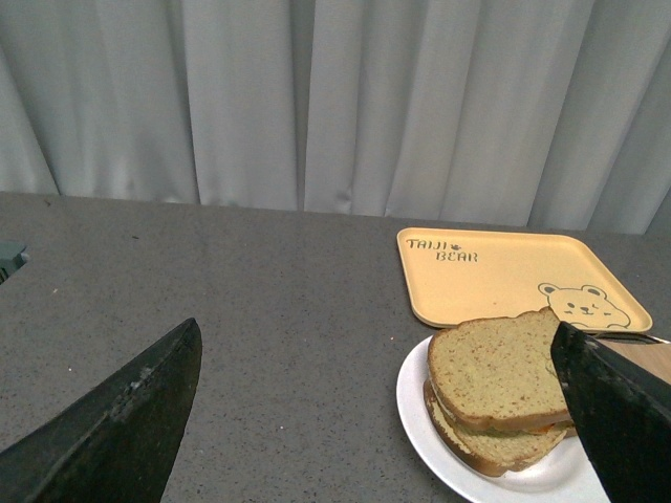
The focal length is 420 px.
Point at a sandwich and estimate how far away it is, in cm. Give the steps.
Pixel: (497, 409)
Opposite edges: (485, 320), (509, 469)
Size in the image = √((509 - 485)² + (469 - 320)²) = 151 px
Actual size ≈ 13.3 cm
Distance from the camera = focal length × actual size / size in the image = 420 × 13.3 / 151 = 37.0 cm
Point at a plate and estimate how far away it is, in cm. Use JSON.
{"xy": [516, 487], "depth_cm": 33.6}
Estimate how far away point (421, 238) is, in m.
0.687
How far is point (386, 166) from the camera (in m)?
0.695
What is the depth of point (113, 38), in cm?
58.0
